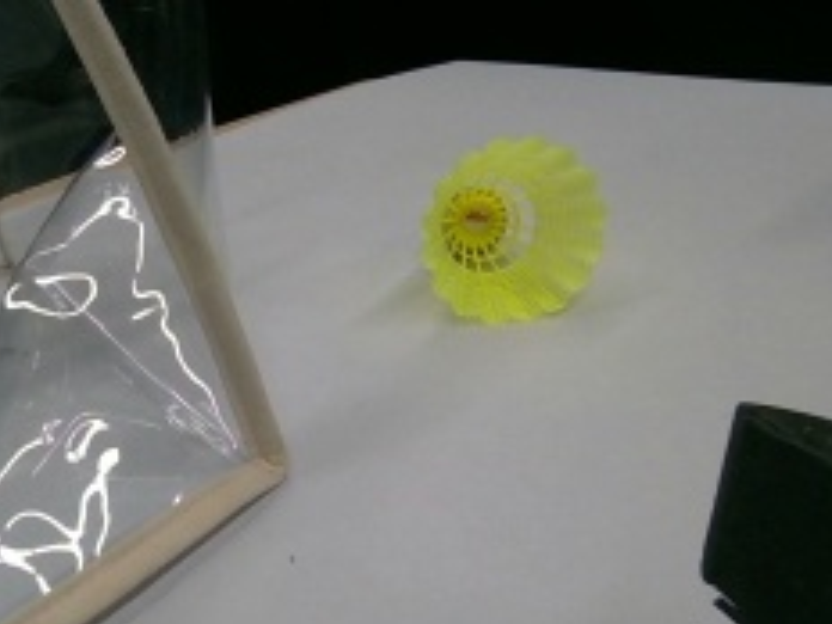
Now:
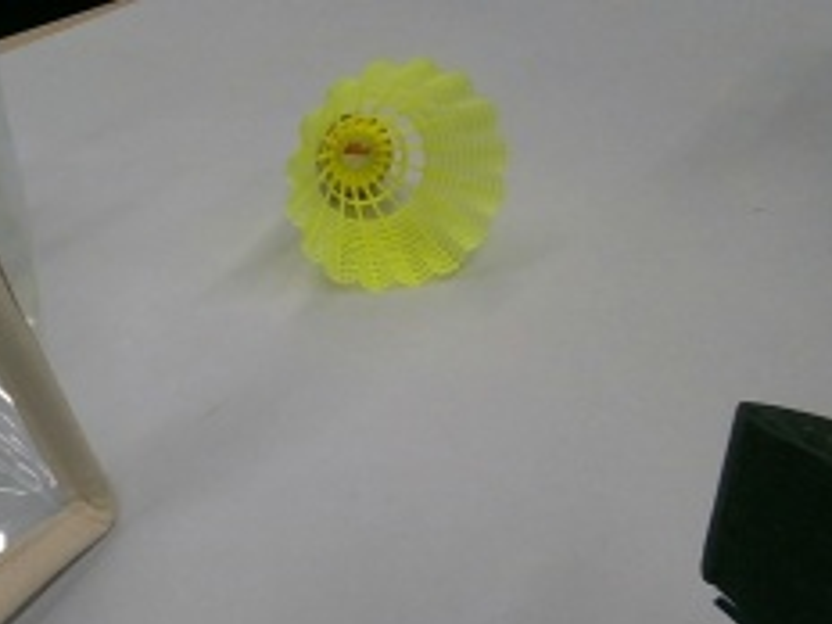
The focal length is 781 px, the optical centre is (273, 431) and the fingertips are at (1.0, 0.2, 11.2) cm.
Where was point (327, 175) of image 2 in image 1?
[452, 236]
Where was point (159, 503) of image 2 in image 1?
[317, 467]
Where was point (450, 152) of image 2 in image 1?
[556, 213]
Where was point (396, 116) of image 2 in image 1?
[510, 186]
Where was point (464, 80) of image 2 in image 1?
[568, 153]
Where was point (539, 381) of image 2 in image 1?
[633, 393]
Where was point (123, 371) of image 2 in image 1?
[289, 374]
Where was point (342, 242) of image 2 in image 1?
[465, 286]
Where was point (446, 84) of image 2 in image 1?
[553, 157]
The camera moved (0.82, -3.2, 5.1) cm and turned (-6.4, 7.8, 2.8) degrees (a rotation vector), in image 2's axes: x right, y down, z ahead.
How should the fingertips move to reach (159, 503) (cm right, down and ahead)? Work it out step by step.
Match in image 1: (317, 467)
Lens distortion: small
With the camera's turn undone = (317, 467) rotated by (6.4, -7.8, -2.8) degrees = (210, 380)
Parallax in y = 380 - 503 = -123 px
Pixels from centre = 380 - 431 = -51 px
Depth = (focal length · move down - pixels from centre · move ahead) / parallax = (781 · (-3.2) - (-51) · 5.1) / (-123) = (-2499.2 - (-260.1)) / (-123) = -2239.1 / (-123) = 18.2 cm
Right of the camera = (x - centre x) · depth / focal length = (159 - 273) · 18.2 / 781 = -2.7 cm
Down from the camera = (y - centre y) · depth / focal length = (503 - 431) · 18.2 / 781 = 1.7 cm
From the fingertips = (right, down, depth) - fingertips = (-2.7, 1.7, 18.2) - (1.0, 0.2, 11.2) = (-3.7, 1.5, 7.0) cm
Between the fingers? no
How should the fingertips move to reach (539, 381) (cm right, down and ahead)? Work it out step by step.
Match in image 1: (633, 393)
Lens distortion: small
With the camera's turn undone = (633, 393) rotated by (6.4, -7.8, -2.8) degrees = (510, 294)
Parallax in y = 294 - 381 = -87 px
Pixels from centre = 294 - 431 = -137 px
Depth = (focal length · move down - pixels from centre · move ahead) / parallax = (781 · (-3.2) - (-137) · 5.1) / (-87) = (-2499.2 - (-698.7)) / (-87) = -1800.5 / (-87) = 20.7 cm
Right of the camera = (x - centre x) · depth / focal length = (539 - 273) · 20.7 / 781 = 7.1 cm
Down from the camera = (y - centre y) · depth / focal length = (381 - 431) · 20.7 / 781 = -1.3 cm
From the fingertips = (right, down, depth) - fingertips = (7.1, -1.3, 20.7) - (1.0, 0.2, 11.2) = (6.1, -1.5, 9.5) cm
Between the fingers? no
